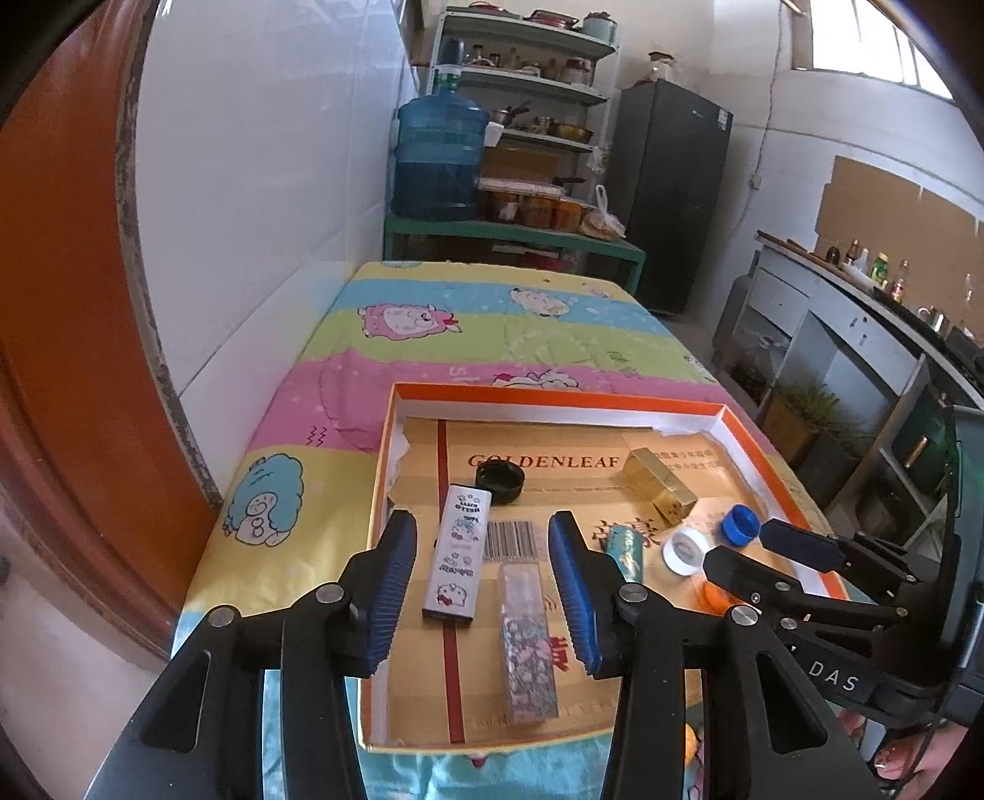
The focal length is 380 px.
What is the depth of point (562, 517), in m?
0.112
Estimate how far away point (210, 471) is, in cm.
19.4
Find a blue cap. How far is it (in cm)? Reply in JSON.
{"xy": [739, 526], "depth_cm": 22.5}
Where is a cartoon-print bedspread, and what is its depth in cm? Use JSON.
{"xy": [292, 523], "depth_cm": 19.8}
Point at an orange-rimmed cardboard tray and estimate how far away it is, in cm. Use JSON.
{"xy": [435, 695], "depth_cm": 13.7}
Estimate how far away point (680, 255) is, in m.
1.929
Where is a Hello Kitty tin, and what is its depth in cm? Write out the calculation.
Position in the image: (456, 570)
Edge pixels: (434, 549), (482, 557)
Span in the image = √((482 - 434)² + (557 - 549)²) = 49 px
True span ≈ 2.5 cm
Depth = focal length · true span / span in the image = 380 · 2.5 / 49 = 19.4 cm
